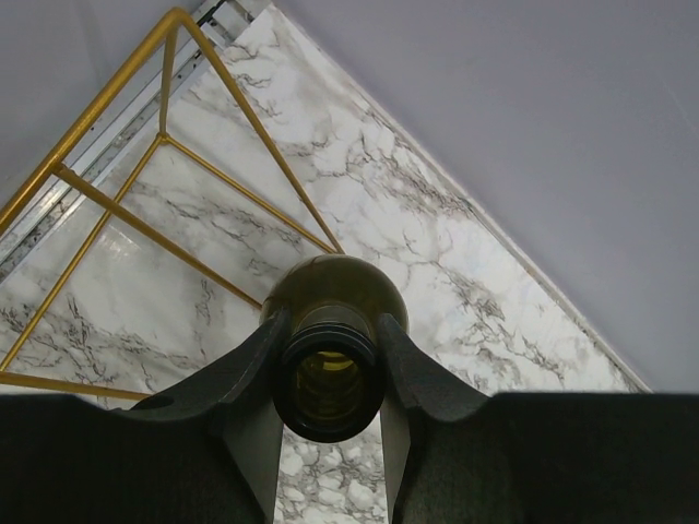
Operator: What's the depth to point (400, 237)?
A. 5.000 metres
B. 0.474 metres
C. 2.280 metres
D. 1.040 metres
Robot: B.
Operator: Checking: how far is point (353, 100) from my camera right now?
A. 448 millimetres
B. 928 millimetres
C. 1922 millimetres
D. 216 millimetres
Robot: A.
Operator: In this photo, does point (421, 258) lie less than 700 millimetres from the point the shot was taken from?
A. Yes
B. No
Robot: A.
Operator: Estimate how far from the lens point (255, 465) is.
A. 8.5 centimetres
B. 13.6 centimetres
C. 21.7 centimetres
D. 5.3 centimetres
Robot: D.
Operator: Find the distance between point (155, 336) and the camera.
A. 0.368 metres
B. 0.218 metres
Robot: A.
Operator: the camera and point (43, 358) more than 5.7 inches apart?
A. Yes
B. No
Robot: A.
